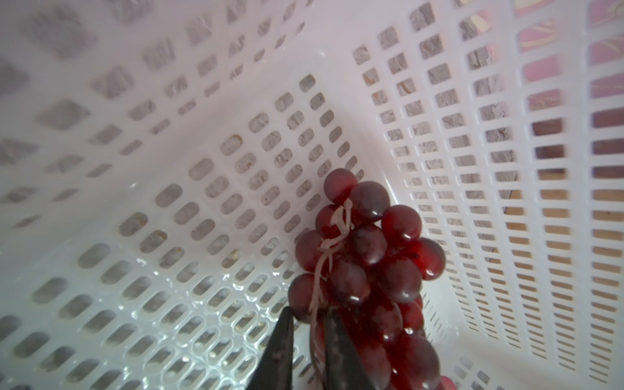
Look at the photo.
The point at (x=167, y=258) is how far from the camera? About 9.2 centimeters from the camera.
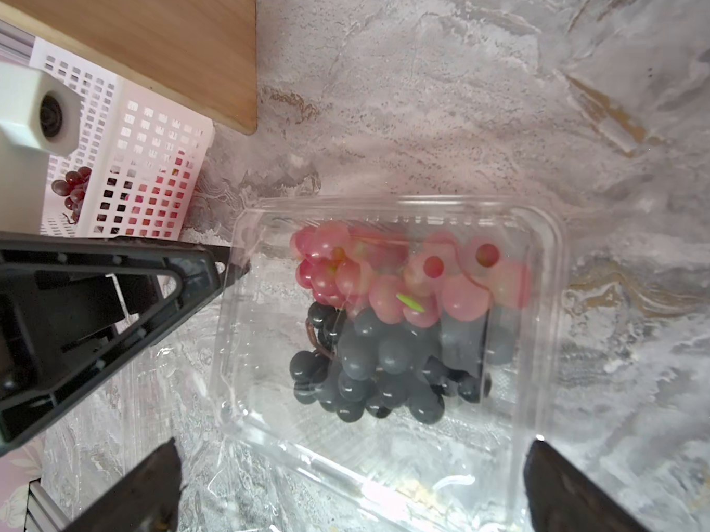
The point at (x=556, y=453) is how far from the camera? About 8.6 centimeters from the camera.
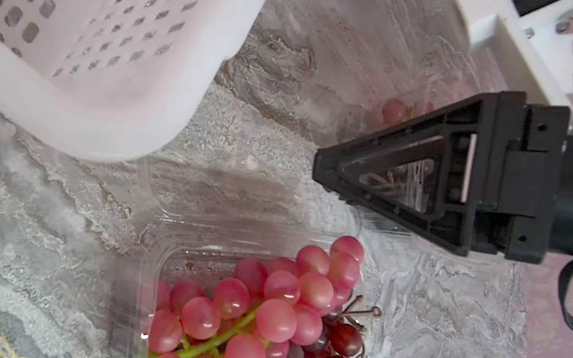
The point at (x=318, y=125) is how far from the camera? About 36.1 centimeters from the camera.
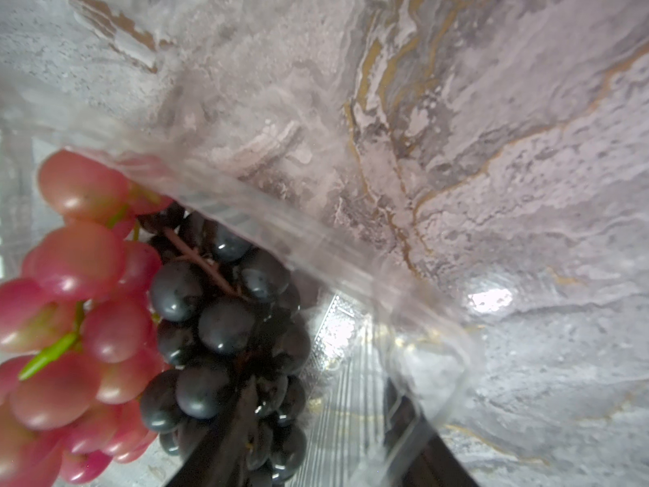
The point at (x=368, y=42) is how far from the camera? About 8.7 centimeters from the camera.
